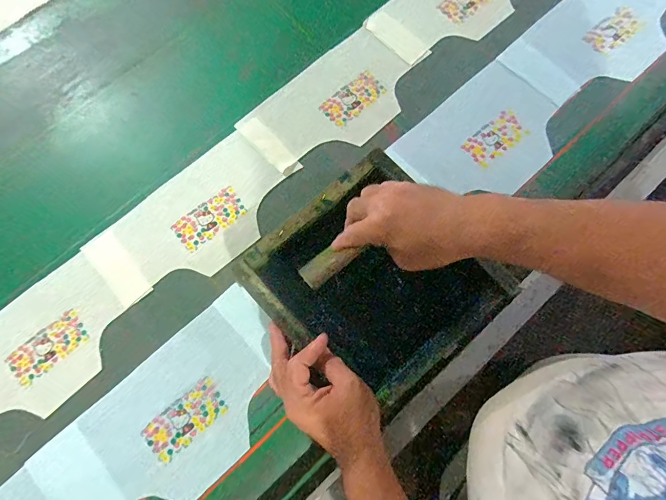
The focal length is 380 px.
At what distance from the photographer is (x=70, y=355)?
0.49m

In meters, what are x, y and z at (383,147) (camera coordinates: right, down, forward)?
(0.075, -0.153, 0.569)

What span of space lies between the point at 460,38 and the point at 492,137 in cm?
17.7

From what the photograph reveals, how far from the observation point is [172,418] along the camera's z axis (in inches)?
18.42

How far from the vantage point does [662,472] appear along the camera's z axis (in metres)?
0.24

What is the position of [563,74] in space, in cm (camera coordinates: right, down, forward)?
(35.6, -27.0, 58.9)

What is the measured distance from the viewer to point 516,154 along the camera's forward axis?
55.1 cm

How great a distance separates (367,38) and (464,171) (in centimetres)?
26.2

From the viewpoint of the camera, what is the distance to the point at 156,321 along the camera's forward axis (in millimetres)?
505

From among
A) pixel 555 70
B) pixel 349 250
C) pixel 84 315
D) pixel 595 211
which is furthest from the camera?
pixel 555 70

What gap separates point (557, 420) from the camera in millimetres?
322

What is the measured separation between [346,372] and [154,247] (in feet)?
1.04

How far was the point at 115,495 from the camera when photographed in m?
0.45

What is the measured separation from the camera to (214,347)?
491mm

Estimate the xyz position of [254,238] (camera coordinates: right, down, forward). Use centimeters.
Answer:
(-10.9, -1.7, 52.9)

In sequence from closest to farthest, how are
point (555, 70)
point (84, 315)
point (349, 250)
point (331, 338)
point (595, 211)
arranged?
point (595, 211) → point (349, 250) → point (331, 338) → point (84, 315) → point (555, 70)

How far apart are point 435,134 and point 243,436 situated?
1.573 feet

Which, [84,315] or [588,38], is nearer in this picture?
[84,315]

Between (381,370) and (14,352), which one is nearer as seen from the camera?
(381,370)

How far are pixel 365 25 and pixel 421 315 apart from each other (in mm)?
465

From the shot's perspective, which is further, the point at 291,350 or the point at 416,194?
the point at 291,350

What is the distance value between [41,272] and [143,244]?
27.9 cm

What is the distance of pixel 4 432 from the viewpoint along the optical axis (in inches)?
18.84
